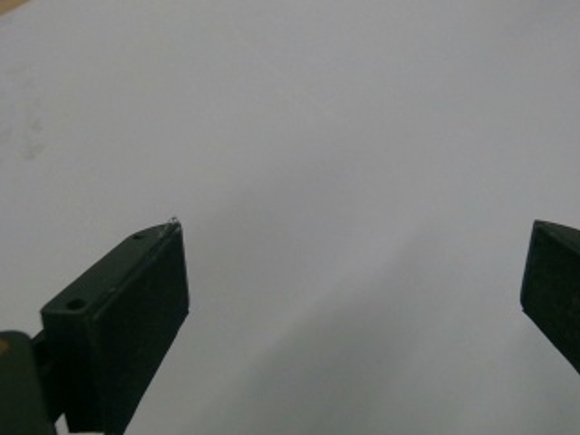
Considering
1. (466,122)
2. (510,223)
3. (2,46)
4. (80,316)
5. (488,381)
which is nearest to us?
(80,316)

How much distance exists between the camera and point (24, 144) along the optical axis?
0.23 m

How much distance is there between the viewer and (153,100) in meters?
0.23

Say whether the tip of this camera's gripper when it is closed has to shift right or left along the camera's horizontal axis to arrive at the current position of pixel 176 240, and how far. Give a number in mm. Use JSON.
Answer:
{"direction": "left", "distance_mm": 42}

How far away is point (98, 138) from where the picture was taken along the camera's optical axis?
224mm

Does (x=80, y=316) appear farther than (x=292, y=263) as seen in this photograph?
No

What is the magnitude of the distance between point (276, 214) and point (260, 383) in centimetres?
6.9

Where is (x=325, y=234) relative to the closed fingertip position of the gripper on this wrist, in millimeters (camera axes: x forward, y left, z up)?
(51, 1, 0)

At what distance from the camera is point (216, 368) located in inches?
5.60

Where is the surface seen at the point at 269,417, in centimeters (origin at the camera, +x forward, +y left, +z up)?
(13.0, 0.7, -6.6)

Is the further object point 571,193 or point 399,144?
point 399,144

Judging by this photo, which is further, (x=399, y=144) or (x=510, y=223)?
(x=399, y=144)

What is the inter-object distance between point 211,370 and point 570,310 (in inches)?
4.46

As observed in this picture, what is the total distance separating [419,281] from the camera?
145 millimetres

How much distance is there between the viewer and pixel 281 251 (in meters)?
0.16

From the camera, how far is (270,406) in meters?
0.13

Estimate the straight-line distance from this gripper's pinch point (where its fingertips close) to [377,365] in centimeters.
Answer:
4.9

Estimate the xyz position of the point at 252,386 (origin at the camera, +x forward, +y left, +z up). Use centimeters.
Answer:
(13.6, 1.3, -5.9)

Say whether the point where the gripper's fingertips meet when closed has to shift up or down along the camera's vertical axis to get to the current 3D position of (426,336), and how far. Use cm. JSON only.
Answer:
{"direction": "down", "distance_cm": 3.4}

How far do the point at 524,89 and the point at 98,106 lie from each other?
9.28 inches

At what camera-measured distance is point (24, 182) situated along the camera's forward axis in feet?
0.71

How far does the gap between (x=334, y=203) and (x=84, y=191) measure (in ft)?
0.42

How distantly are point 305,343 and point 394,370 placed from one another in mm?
32

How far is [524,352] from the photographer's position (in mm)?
125

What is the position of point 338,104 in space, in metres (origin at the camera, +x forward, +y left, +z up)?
(0.204, -0.025, 0.059)

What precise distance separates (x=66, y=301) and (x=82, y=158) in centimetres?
17.5

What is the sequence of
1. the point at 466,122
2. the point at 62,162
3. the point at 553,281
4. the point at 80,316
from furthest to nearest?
1. the point at 62,162
2. the point at 466,122
3. the point at 553,281
4. the point at 80,316
